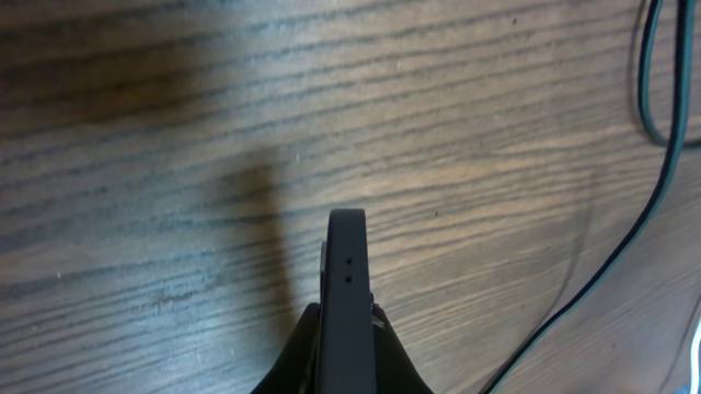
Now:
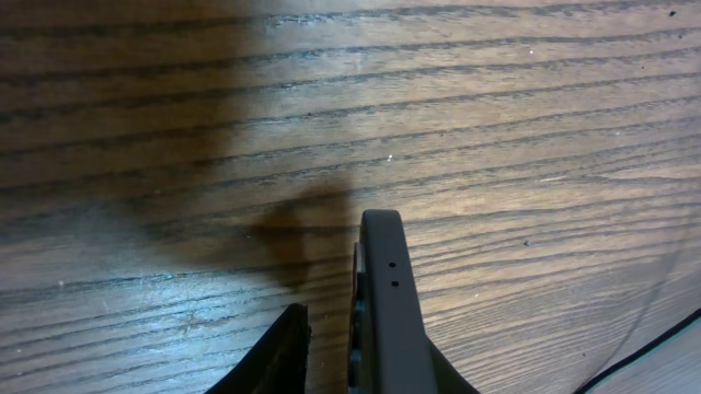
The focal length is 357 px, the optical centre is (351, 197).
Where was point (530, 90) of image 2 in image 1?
[406, 93]
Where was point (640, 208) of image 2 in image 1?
[538, 175]
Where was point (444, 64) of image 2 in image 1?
[326, 84]
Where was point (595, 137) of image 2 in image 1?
[476, 122]
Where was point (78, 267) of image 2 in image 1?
[70, 262]
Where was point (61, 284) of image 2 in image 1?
[59, 275]
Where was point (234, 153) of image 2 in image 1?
[174, 168]
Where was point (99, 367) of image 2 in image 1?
[96, 338]
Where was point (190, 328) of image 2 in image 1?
[162, 303]
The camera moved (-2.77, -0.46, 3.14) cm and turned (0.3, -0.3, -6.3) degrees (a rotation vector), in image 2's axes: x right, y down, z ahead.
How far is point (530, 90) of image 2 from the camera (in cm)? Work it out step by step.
Match in image 1: (406, 93)
Lens distortion: small
With the camera's turn undone = (406, 93) rotated by (-0.3, 0.3, 6.3) degrees = (419, 102)
Shift in x = 419 - 530 = -111 px
Pixels from centre = 419 - 351 = 68 px
Depth = (focal length * move right - pixels from centre * move ahead) / shift = (357 * (-2.77) - 68 * 3.14) / (-111) = (-988.89 - 213.52) / (-111) = -1202.41 / (-111) = 10.8 cm
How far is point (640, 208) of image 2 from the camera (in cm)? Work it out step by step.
Match in image 1: (538, 175)
Lens distortion: small
With the camera's turn undone = (538, 175) rotated by (-0.3, 0.3, 6.3) degrees = (542, 198)
Shift in x = 542 - 640 = -98 px
Pixels from centre = 542 - 351 = 191 px
Depth = (focal length * move right - pixels from centre * move ahead) / shift = (357 * (-2.77) - 191 * 3.14) / (-98) = (-988.89 - 599.74) / (-98) = -1588.63 / (-98) = 16.2 cm
